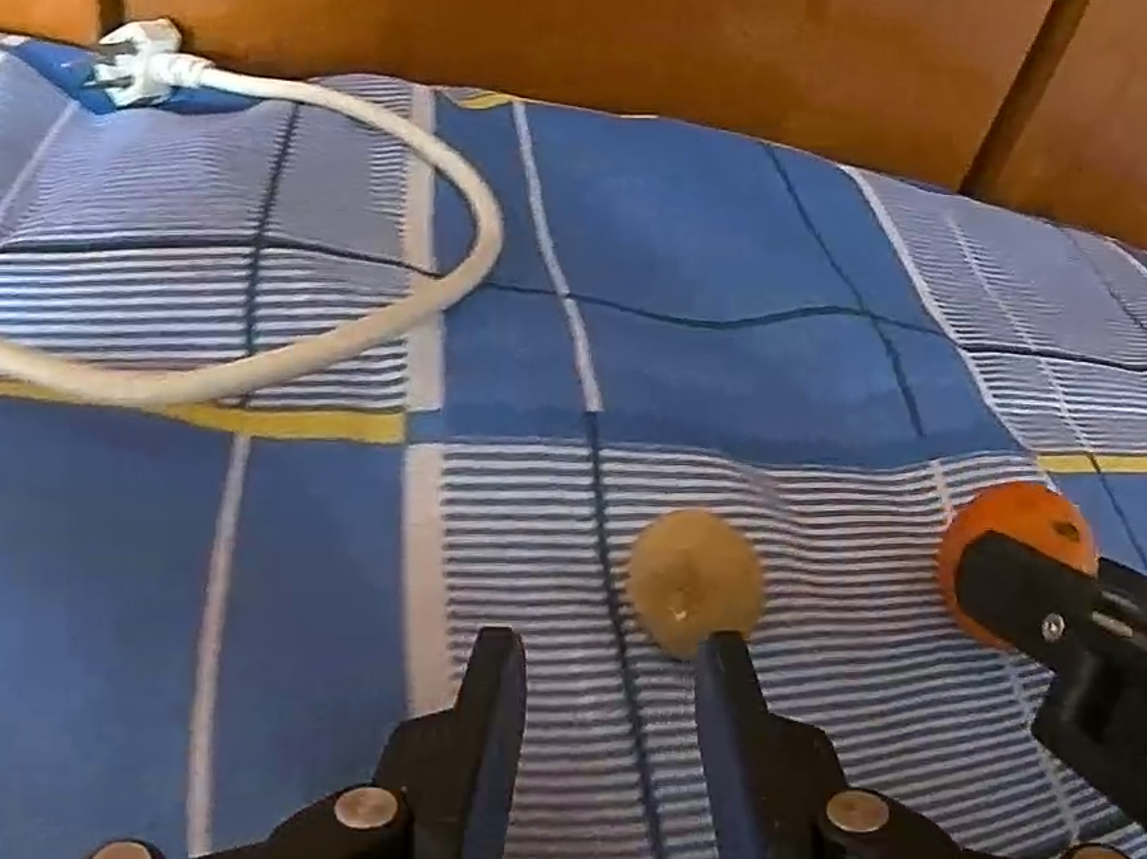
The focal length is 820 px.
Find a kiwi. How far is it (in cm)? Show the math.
Position in the image: (694, 583)
Edge pixels: (629, 602), (759, 556)
Size in pixels = √((759 - 629)² + (602 - 556)²) = 138 px
True size ≈ 2.6 cm
Depth = focal length × true size / size in pixels = 820 × 2.6 / 138 = 15.4 cm
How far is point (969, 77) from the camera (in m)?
0.312
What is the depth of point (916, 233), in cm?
28.4
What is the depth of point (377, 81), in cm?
24.6
